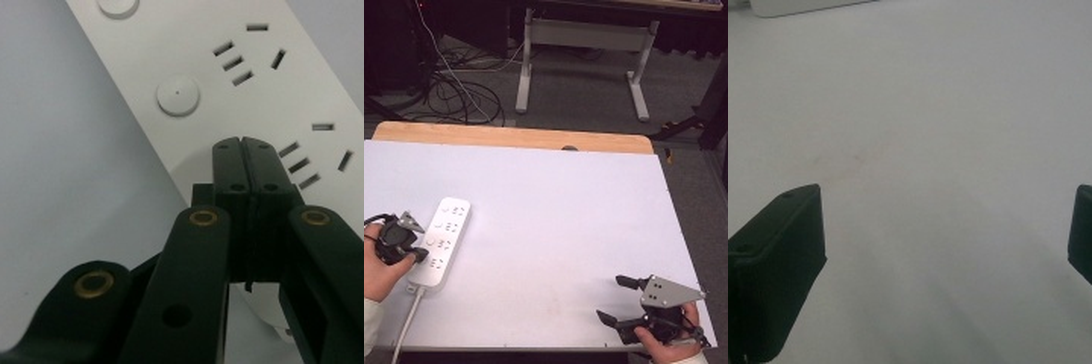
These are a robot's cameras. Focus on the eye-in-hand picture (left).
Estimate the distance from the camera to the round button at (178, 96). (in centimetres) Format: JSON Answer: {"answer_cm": 11.2}
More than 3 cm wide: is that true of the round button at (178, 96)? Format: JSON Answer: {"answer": false}
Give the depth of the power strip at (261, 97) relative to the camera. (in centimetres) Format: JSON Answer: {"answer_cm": 11.4}
